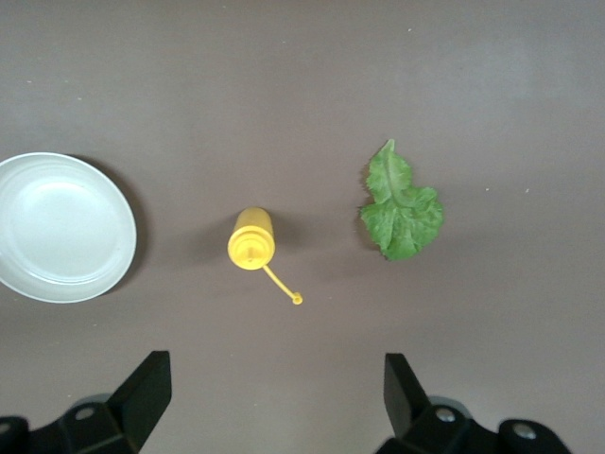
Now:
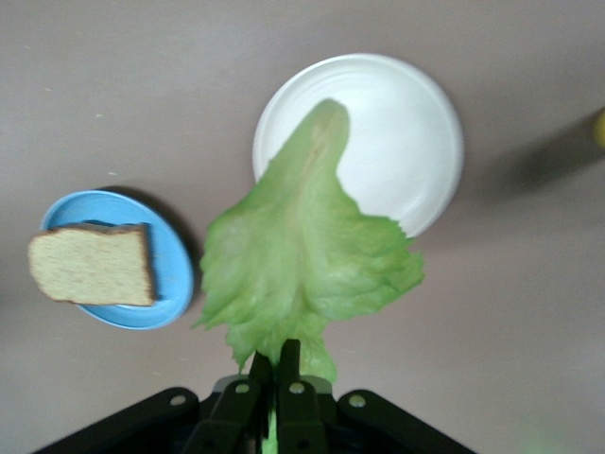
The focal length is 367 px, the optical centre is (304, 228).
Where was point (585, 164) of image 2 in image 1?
hidden
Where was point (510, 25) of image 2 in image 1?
[176, 150]
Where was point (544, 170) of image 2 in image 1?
[211, 249]
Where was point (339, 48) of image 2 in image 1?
[57, 146]
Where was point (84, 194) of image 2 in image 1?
out of view
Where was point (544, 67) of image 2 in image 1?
[200, 180]
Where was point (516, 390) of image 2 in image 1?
[217, 427]
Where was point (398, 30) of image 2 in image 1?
[101, 141]
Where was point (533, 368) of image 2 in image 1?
[227, 406]
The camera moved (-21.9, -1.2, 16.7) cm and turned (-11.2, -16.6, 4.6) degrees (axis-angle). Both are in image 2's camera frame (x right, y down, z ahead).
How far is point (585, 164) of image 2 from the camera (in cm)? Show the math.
Same point in image 1: hidden, so can't triangulate
Depth by eye: about 35.2 cm
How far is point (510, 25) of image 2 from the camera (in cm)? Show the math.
Same point in image 1: (176, 150)
Lens distortion: small
Without the rotation = (176, 150) rotated by (11.2, 16.6, -4.6) degrees = (275, 84)
Parallax in x = 275 - 510 = -235 px
Pixels from centre = 275 - 304 = -29 px
Depth = (focal length * move right - pixels from centre * move ahead) / parallax = (367 * (-21.9) - (-29) * 16.7) / (-235) = (-8037.3 - (-484.3)) / (-235) = -7553 / (-235) = 32.1 cm
